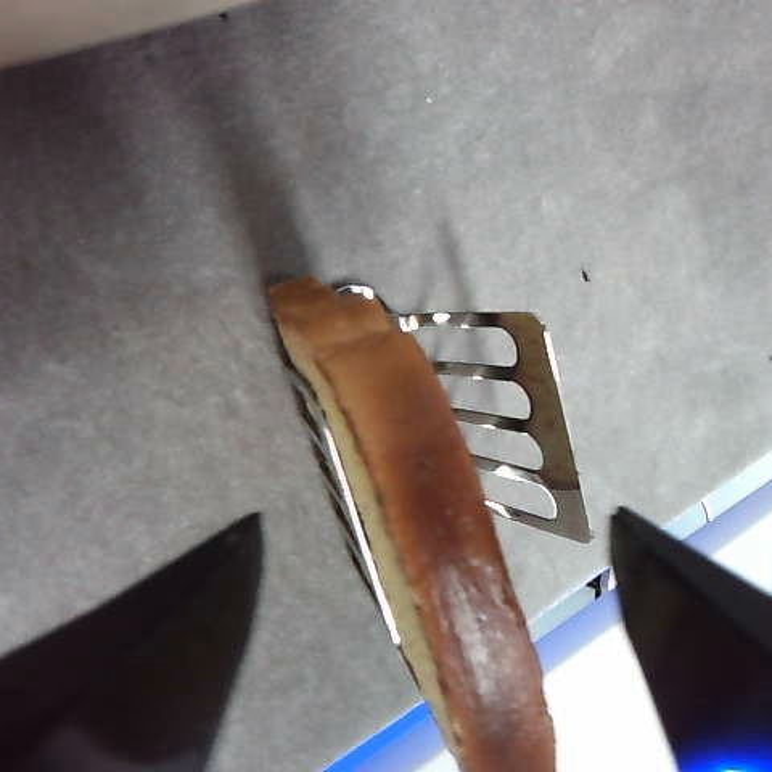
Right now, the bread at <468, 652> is 1.5 cm from the gripper tips.
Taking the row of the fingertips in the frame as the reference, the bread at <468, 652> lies below it.
